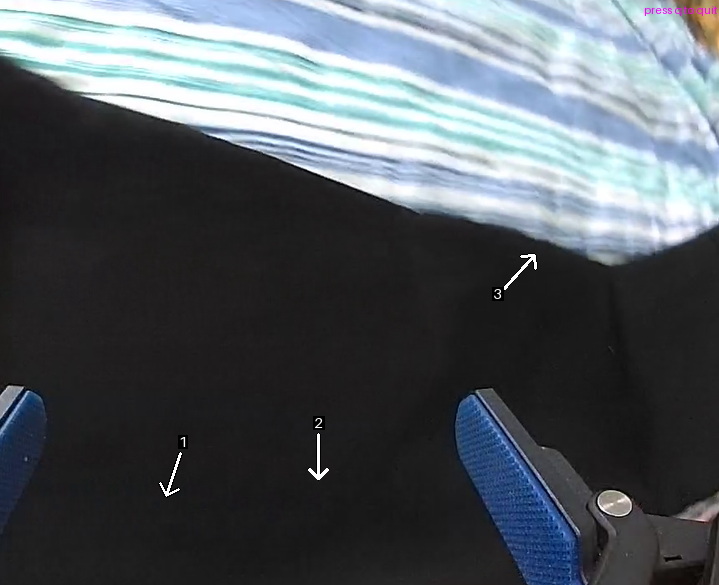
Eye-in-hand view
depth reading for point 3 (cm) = 30.3
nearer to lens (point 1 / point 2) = point 1
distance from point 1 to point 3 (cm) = 24.2
